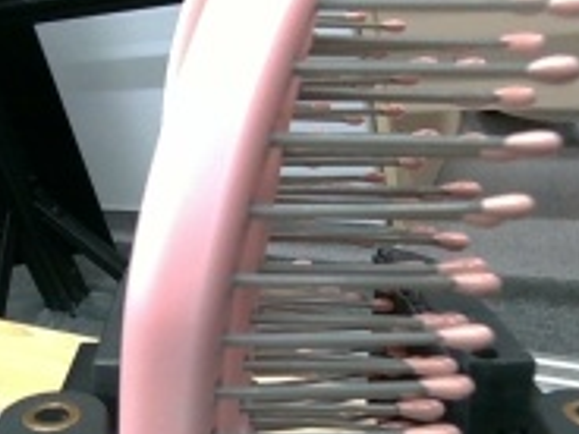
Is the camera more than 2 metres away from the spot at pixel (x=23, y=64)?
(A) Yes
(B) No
B
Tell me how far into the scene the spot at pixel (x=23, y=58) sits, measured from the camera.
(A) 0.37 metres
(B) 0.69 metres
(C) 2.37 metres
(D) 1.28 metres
D
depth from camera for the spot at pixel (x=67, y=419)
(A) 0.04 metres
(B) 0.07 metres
B
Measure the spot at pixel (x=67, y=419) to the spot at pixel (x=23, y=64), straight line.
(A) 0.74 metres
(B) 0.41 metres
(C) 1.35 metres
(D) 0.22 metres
C
